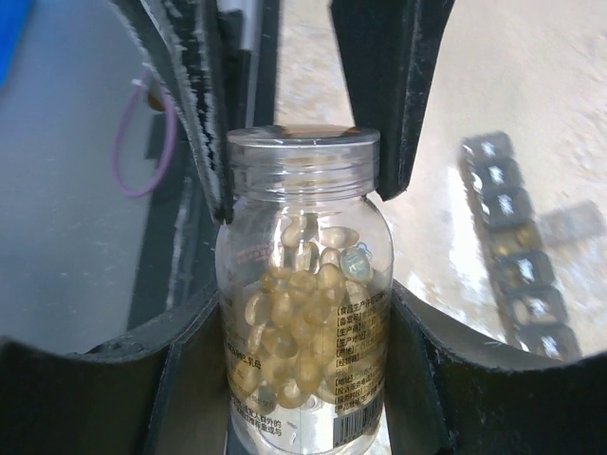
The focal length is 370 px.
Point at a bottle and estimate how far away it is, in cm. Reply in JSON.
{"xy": [304, 260], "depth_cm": 8.9}
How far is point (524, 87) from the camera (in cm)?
36.3
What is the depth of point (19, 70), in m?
0.598
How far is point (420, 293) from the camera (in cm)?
32.4
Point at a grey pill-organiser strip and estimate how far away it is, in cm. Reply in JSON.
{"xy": [534, 317], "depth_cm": 27.7}
